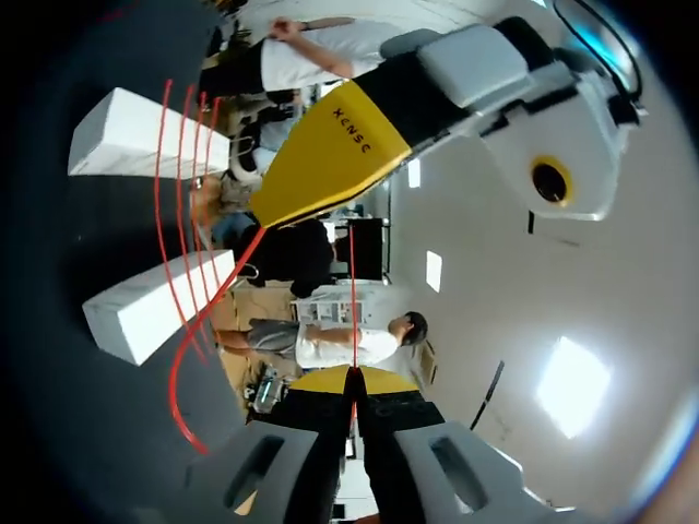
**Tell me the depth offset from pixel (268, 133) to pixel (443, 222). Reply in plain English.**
From the camera, pixel (443, 222) is more distant than pixel (268, 133) by 2.26 metres.

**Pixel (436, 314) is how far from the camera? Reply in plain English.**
In this image, the depth of pixel (436, 314) is roughly 3.61 metres.

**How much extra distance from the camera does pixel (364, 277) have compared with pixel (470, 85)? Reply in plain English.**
The distance from the camera to pixel (364, 277) exceeds that to pixel (470, 85) by 2.25 metres.

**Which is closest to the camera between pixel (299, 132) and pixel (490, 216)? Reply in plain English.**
Between pixel (299, 132) and pixel (490, 216), the one closer to the camera is pixel (299, 132).

